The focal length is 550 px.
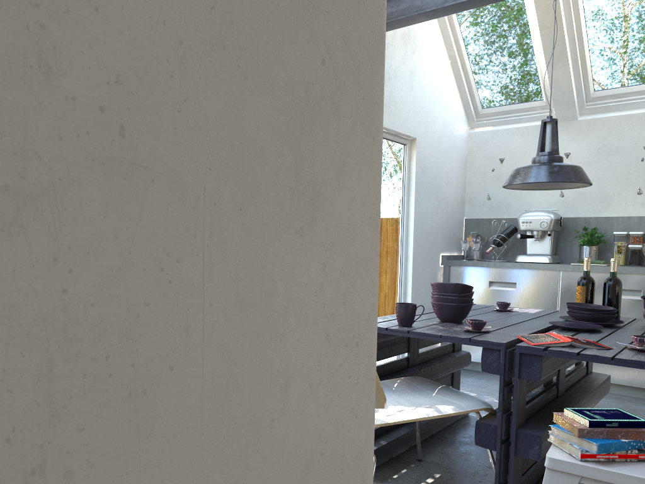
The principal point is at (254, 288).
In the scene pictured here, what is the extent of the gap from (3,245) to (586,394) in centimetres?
315

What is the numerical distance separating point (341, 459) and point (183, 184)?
497mm

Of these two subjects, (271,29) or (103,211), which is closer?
(103,211)

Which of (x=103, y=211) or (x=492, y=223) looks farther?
(x=492, y=223)

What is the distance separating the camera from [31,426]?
0.47 m

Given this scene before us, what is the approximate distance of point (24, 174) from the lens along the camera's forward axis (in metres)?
0.45

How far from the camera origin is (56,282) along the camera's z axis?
47 centimetres

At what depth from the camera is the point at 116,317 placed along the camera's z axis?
52 cm

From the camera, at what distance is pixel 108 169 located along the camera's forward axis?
19.9 inches

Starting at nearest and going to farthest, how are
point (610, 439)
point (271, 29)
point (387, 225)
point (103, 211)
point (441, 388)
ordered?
point (103, 211) → point (271, 29) → point (610, 439) → point (441, 388) → point (387, 225)

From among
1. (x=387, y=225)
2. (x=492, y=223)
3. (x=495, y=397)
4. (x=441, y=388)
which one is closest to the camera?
(x=441, y=388)

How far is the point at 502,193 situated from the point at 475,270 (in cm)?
93

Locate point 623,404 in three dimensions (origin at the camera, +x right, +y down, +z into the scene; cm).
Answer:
(282, 89, 423)

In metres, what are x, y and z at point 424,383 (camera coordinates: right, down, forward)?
(0.85, 0.47, 2.76)

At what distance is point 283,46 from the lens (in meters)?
0.68

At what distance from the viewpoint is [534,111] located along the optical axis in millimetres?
5304

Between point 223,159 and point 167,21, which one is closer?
point 167,21

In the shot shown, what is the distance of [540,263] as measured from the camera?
5066 mm

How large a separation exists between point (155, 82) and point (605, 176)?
18.0 feet

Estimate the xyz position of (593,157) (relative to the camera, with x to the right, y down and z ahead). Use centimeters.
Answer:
(307, -119, 497)

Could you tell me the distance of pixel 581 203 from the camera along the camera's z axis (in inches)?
199

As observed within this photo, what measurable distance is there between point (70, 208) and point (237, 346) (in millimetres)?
258

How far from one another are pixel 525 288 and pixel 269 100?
4.87m
